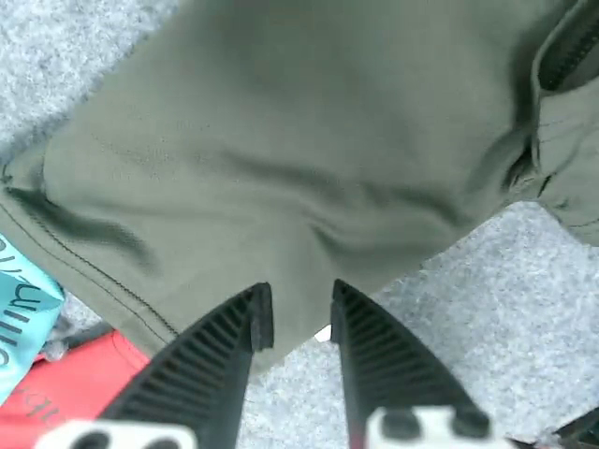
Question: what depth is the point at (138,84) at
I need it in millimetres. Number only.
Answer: 174

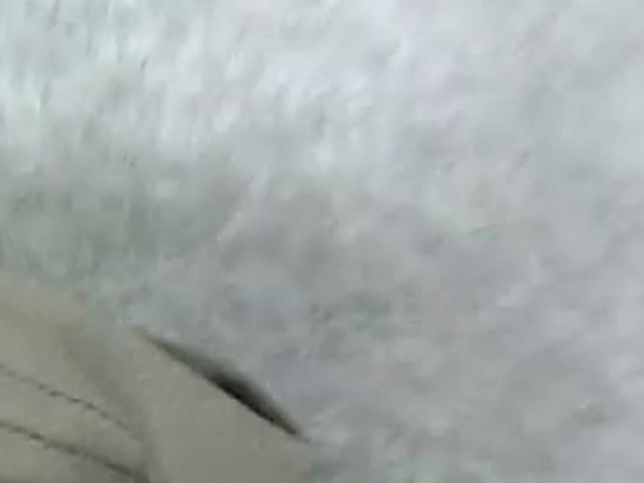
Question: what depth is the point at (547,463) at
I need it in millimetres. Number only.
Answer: 298

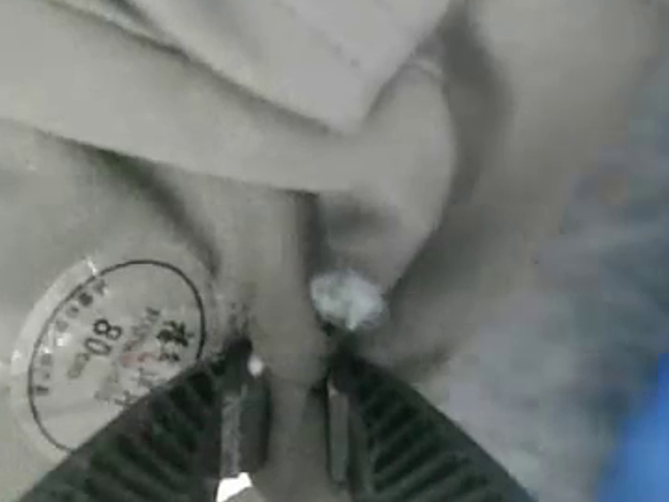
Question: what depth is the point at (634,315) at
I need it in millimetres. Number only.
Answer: 135

